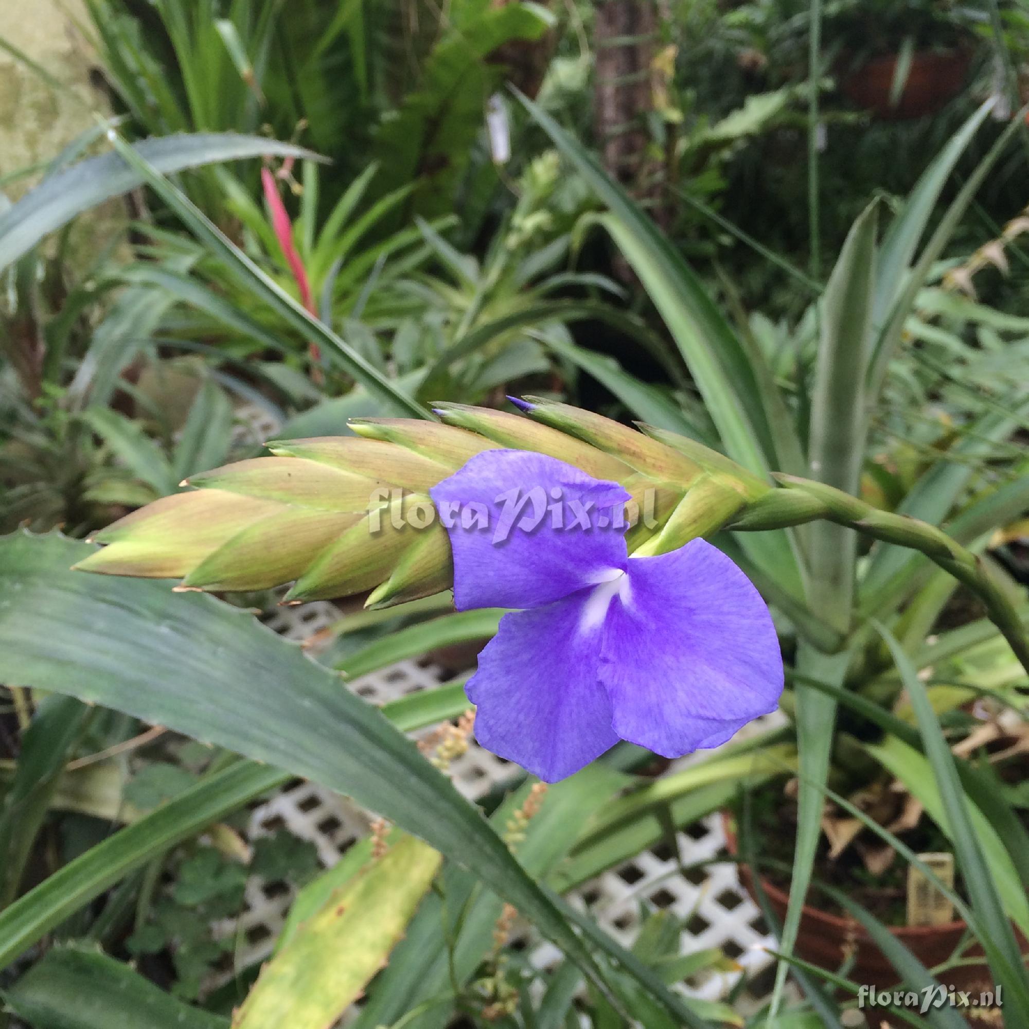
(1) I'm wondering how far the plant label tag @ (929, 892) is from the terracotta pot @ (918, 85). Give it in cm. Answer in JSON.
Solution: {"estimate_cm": 128.6}
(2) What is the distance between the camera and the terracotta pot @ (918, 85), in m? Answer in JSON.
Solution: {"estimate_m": 1.475}
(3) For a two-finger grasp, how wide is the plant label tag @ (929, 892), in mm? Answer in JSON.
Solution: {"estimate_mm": 29}
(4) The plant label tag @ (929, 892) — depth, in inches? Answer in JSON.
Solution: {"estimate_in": 23.4}
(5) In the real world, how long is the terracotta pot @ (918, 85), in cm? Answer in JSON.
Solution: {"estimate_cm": 18.9}
